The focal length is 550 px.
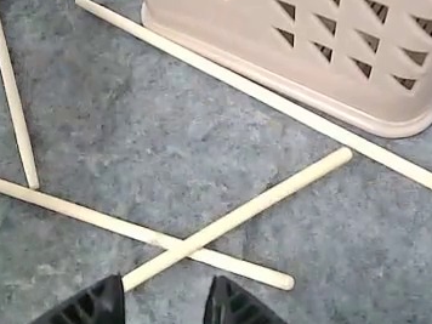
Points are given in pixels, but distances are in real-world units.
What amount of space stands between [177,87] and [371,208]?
0.321 feet

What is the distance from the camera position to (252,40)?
9.22 inches

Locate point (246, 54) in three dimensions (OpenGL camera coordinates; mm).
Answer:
(13, 46, -245)

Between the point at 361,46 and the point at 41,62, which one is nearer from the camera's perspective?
the point at 361,46

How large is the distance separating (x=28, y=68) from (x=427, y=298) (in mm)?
204

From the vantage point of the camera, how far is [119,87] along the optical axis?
0.845 ft

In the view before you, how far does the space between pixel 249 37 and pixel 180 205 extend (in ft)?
0.245

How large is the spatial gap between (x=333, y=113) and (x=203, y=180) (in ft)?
0.197

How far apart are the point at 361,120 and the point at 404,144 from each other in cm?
1.9

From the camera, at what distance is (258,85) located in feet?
0.805

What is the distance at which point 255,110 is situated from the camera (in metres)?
0.243

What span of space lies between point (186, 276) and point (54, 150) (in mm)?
87

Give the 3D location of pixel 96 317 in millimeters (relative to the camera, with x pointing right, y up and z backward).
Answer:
(-25, -32, -112)

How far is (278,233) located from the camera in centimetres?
22.0

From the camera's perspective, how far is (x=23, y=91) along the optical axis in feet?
0.870

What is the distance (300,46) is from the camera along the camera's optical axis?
0.723 ft

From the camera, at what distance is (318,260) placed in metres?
0.214

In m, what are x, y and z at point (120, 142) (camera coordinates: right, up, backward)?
(-0.043, 0.009, -0.245)

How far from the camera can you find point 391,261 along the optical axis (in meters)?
0.211

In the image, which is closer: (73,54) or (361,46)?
(361,46)
